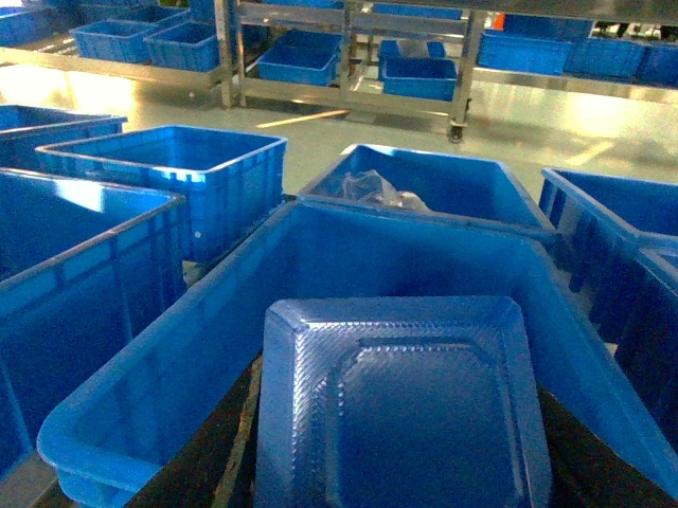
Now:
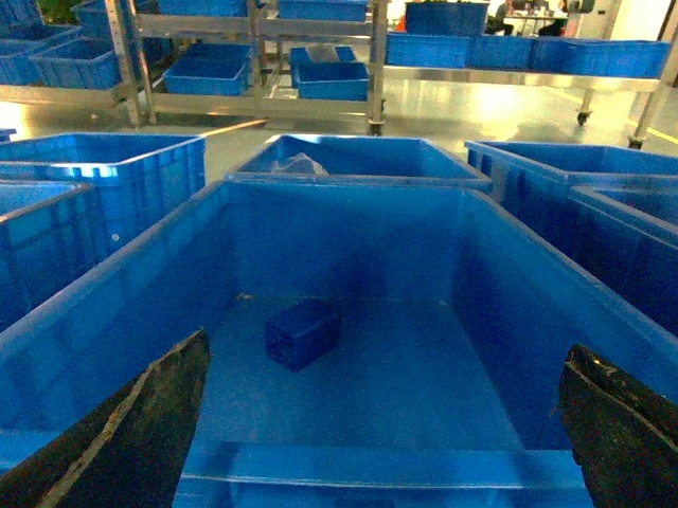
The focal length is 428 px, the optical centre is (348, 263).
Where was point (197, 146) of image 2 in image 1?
[278, 149]
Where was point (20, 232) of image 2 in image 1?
[125, 242]
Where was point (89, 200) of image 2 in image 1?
[180, 210]
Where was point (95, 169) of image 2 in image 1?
[188, 175]
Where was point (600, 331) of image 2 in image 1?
[615, 432]
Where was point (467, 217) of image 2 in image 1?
[522, 267]
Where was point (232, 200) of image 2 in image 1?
[301, 222]
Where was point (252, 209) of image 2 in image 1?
[318, 231]
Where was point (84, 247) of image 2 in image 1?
[172, 250]
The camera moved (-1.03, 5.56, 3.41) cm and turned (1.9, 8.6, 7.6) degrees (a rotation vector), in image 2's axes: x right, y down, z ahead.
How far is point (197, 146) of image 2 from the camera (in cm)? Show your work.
Same point in image 1: (278, 149)
Lens distortion: small
Corrected for the turn = (278, 149) rotated by (-1.9, -8.6, -7.6) degrees = (197, 175)
Parallax in y = 175 - 146 = 29 px
Pixels from centre = 175 - 263 = -88 px
Depth = (focal length × move down - pixels from centre × move ahead) / parallax = (428 × 5.56 - (-88) × 3.41) / 29 = (2379.68 - (-300.08)) / 29 = 2679.76 / 29 = 92.4 cm
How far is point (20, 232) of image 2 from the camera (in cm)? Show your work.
Same point in image 1: (125, 242)
Lens distortion: small
Corrected for the turn = (125, 242) rotated by (-1.9, -8.6, -7.6) degrees = (36, 292)
Parallax in y = 292 - 232 = 60 px
Pixels from centre = 292 - 263 = 29 px
Depth = (focal length × move down - pixels from centre × move ahead) / parallax = (428 × 5.56 - 29 × 3.41) / 60 = (2379.68 - 98.89) / 60 = 2280.79 / 60 = 38.0 cm
